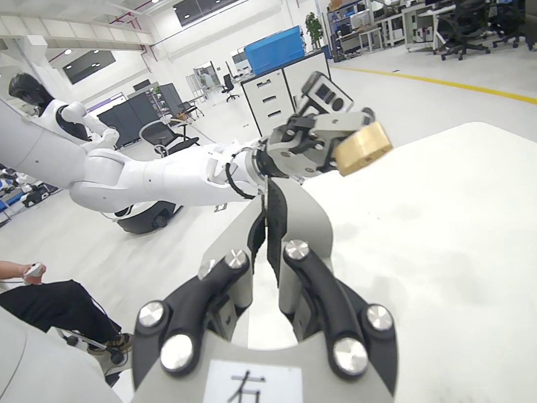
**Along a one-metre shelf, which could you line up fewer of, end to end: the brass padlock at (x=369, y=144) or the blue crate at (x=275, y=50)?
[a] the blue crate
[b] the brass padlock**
a

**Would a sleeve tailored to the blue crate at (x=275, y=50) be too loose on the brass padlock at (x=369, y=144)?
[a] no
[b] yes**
b

